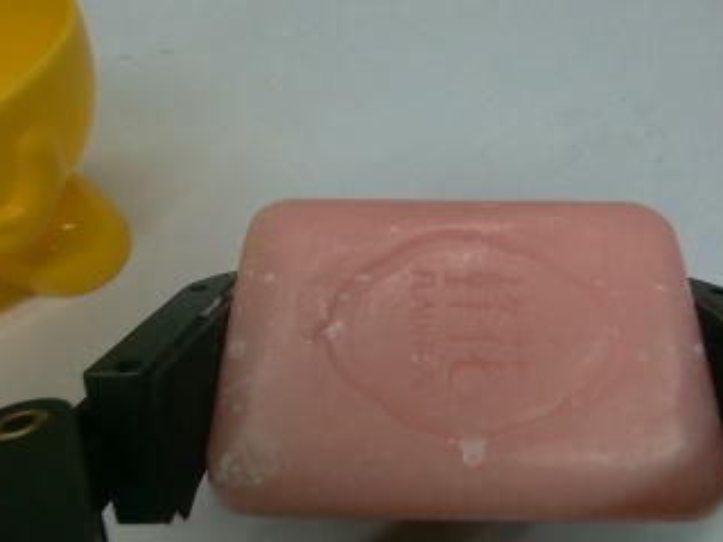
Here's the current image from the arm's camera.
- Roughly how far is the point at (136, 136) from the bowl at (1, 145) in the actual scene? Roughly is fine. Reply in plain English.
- distance from the point at (136, 136) to the bowl at (1, 145) is roughly 7 cm
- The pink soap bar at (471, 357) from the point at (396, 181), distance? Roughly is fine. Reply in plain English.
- From the pink soap bar at (471, 357) to the point at (396, 181) it is 8 cm.
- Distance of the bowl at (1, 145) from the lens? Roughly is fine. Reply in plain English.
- The distance from the camera to the bowl at (1, 145) is 9 cm.
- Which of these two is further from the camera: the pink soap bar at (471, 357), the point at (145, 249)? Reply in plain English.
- When the pink soap bar at (471, 357) and the point at (145, 249) are compared by camera distance, the farther is the point at (145, 249).
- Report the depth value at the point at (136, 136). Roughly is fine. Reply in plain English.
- The range from the camera to the point at (136, 136) is 16 cm.
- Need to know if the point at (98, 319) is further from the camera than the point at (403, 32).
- no
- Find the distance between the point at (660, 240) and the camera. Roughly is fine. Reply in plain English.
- The point at (660, 240) has a depth from the camera of 8 cm.
